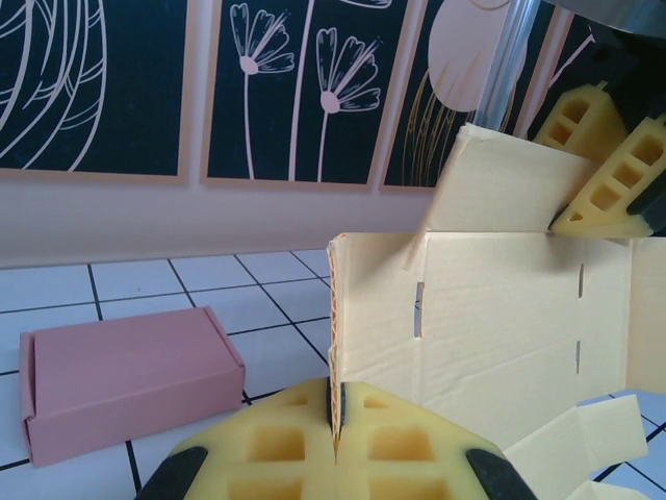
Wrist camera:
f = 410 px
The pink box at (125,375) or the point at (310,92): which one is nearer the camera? the pink box at (125,375)
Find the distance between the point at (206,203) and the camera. 62.7 cm
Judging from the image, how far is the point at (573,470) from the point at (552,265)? 12.2 cm
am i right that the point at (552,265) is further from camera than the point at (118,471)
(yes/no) no
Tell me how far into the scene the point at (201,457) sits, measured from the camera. 6.0 cm
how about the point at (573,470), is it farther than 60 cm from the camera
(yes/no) no
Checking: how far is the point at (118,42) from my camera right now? 48.9 cm
